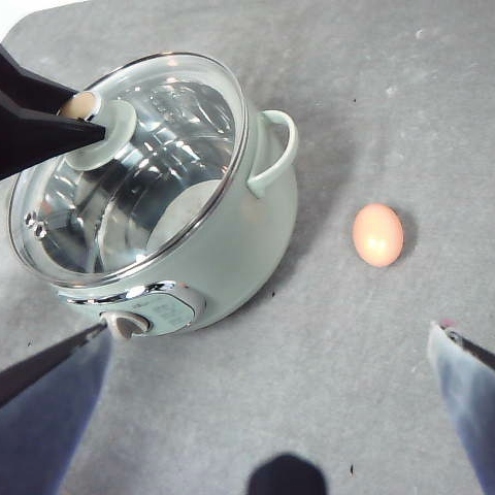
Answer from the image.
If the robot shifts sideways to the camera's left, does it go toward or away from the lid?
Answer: Toward
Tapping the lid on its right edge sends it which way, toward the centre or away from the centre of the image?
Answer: Away from the centre
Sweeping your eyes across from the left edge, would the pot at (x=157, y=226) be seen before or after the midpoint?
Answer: Before
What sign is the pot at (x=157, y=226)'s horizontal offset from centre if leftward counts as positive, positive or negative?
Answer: Positive
